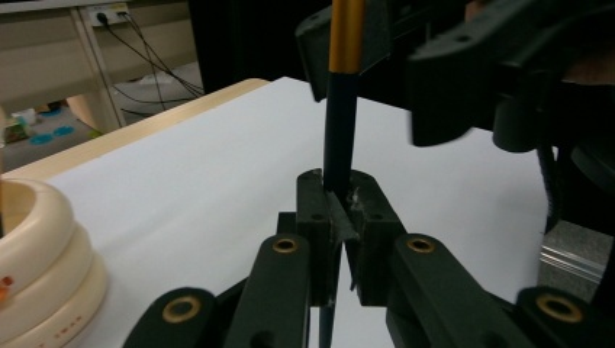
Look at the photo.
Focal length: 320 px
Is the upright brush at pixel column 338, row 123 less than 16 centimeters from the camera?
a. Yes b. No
a
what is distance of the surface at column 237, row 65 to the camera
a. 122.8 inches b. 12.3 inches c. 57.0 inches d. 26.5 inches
c
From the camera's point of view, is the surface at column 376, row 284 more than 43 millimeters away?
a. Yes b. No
a
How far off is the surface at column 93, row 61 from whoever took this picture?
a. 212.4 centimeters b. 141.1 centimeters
b
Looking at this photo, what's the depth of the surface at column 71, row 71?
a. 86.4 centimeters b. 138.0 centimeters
b
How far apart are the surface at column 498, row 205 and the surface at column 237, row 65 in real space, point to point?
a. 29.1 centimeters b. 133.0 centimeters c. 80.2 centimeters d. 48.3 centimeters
b
